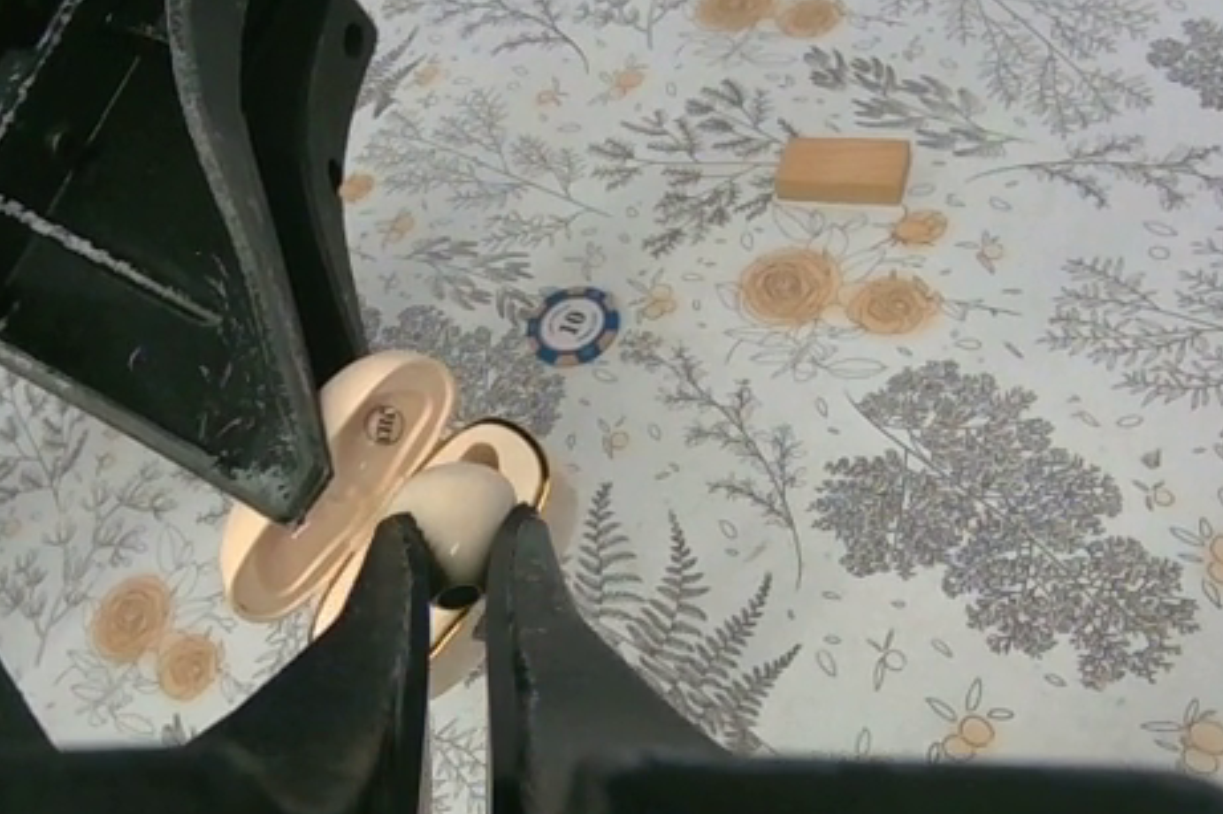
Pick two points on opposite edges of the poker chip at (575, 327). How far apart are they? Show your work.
Real size ≈ 4.0 cm
Opposite edges: (526, 327), (619, 327)
Size in the image = 619 − 526 = 93 px
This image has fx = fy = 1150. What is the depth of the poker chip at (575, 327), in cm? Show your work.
Distance from the camera = focal length × real size / size in the image = 1150 × 4.0 / 93 = 49.5 cm
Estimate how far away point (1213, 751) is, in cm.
32.0
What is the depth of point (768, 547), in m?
0.401
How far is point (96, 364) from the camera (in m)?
0.194
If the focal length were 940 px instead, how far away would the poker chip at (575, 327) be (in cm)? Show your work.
Distance from the camera = focal length × real size / size in the image = 940 × 4.0 / 93 = 40.4 cm
